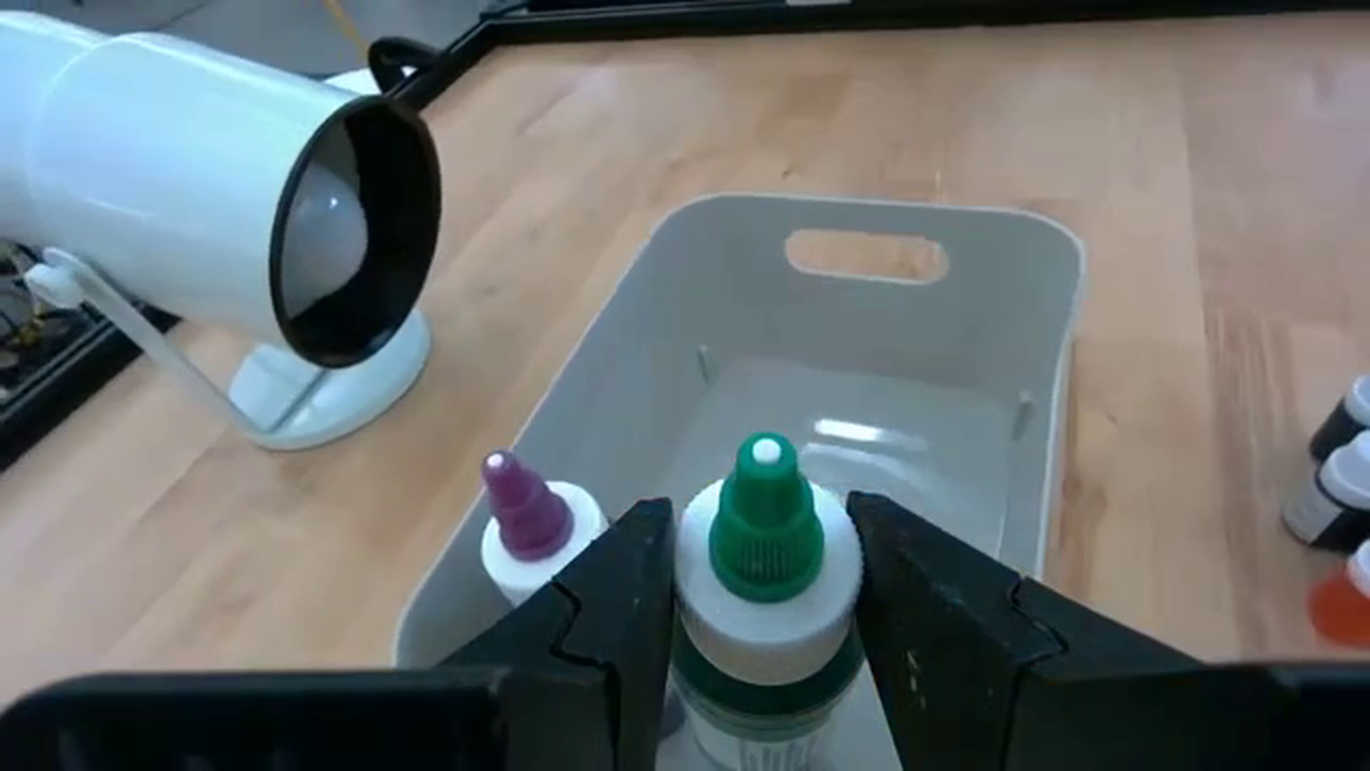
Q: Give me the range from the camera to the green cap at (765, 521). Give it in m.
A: 0.081 m
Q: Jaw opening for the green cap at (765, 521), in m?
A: 0.013 m
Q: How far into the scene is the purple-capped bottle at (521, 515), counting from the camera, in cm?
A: 13.2 cm
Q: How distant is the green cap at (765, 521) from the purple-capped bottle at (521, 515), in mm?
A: 65 mm
